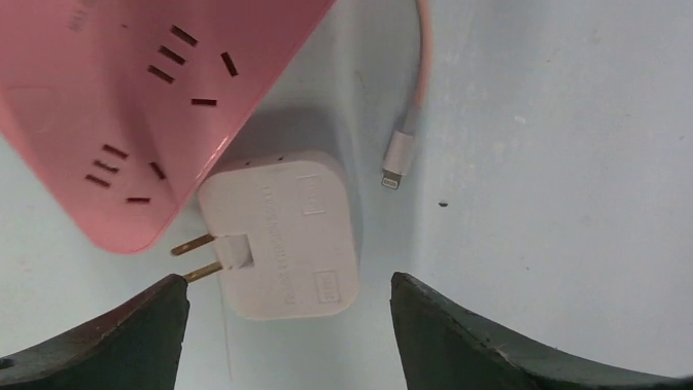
Question: When pixel columns are numbered from the right, which object has the smaller column index, the pink power strip or the white plug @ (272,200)?
Answer: the white plug

Question: Sweeping a sheet leftward across the whole view, which ends up covered first: the white plug or the pink power strip?
Answer: the white plug

